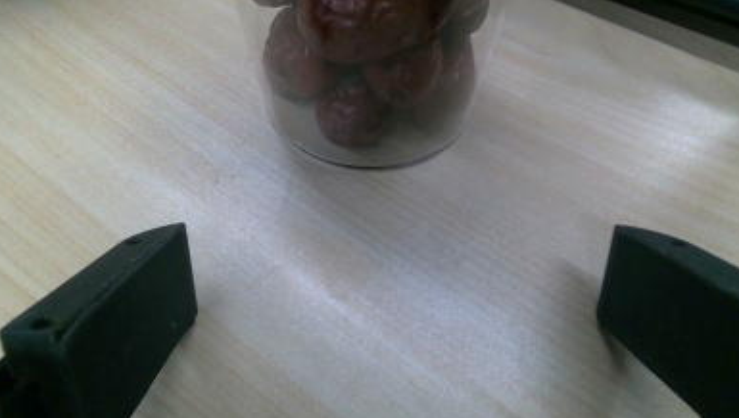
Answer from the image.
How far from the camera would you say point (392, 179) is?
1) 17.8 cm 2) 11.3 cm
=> 2)
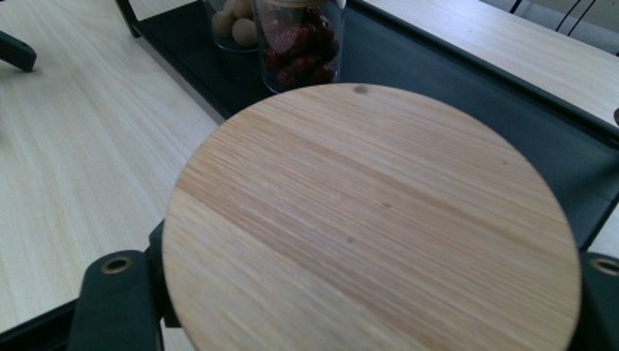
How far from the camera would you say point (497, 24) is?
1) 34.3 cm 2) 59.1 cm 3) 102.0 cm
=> 1)
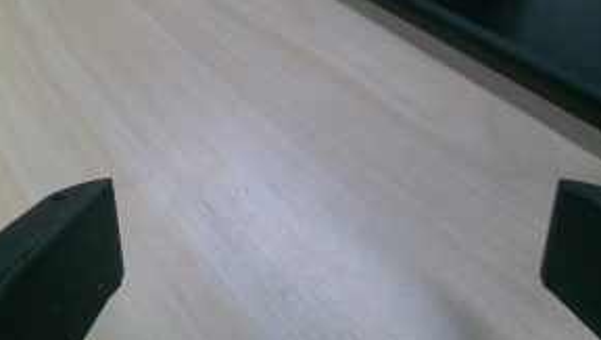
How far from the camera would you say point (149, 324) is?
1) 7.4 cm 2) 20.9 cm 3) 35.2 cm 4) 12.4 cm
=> 4)
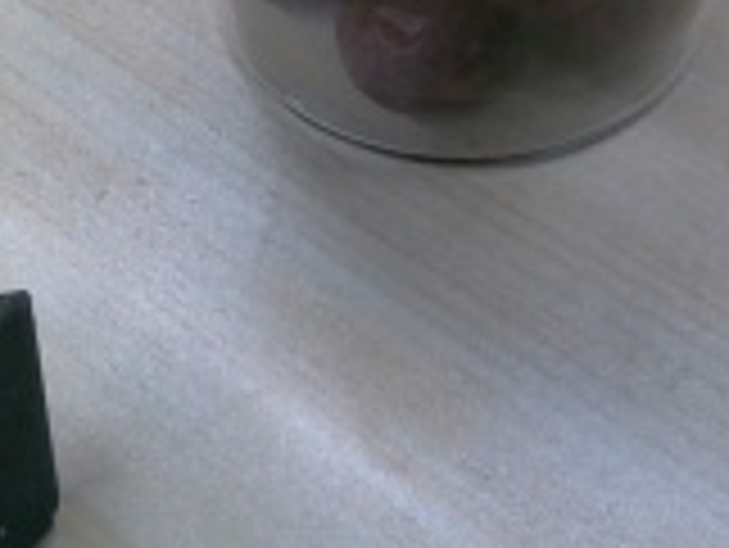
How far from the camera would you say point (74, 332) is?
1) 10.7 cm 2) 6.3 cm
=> 1)
